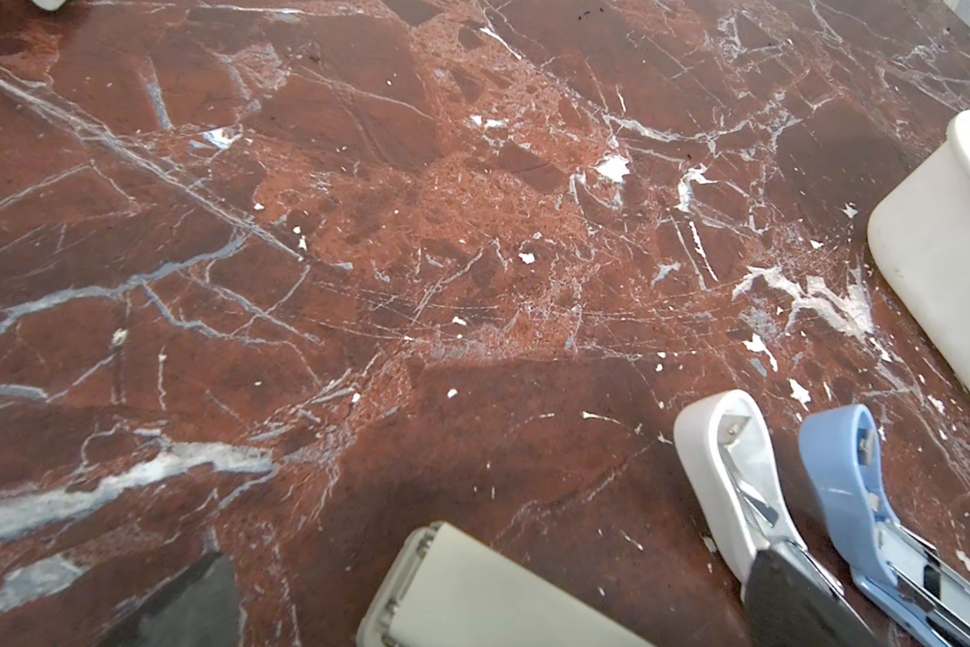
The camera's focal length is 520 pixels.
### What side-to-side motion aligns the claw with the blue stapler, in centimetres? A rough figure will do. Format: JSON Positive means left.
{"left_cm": -14}

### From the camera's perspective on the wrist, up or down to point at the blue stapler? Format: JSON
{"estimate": "down"}

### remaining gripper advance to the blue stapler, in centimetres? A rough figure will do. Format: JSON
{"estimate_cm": 5}

